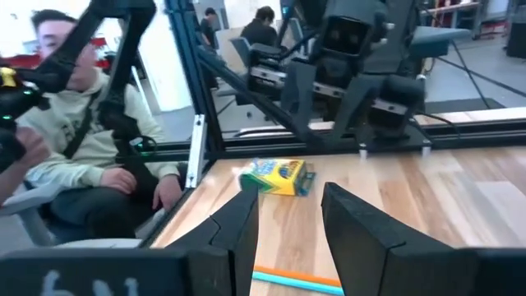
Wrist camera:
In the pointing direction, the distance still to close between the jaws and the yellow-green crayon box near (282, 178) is 0.29 m.
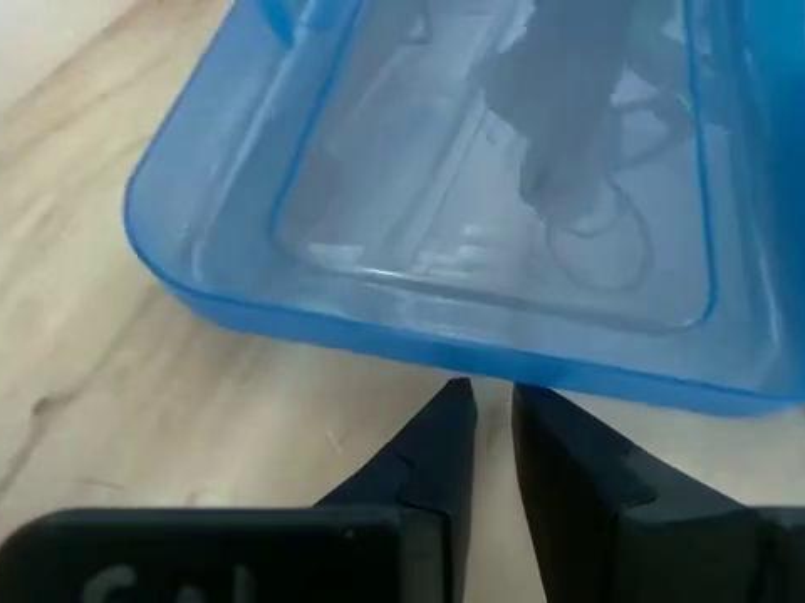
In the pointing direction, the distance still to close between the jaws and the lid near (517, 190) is 0.04 m.
